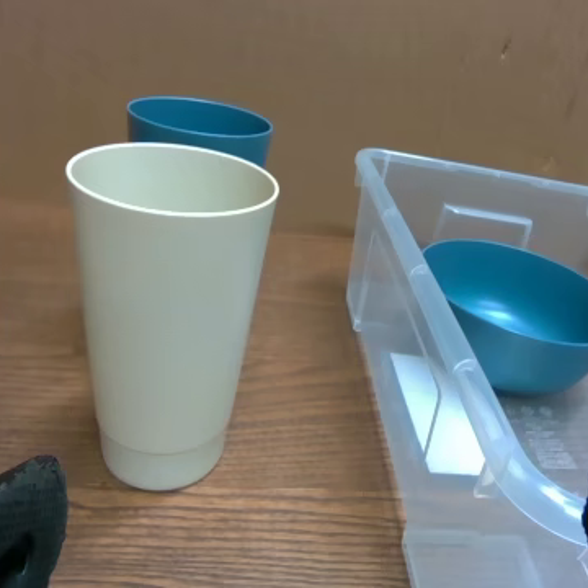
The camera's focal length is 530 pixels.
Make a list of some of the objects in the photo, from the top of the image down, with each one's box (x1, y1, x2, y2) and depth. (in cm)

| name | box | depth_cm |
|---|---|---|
| blue plastic cup | [127, 96, 273, 167] | 35.3 |
| white plastic cup | [67, 144, 279, 490] | 20.1 |

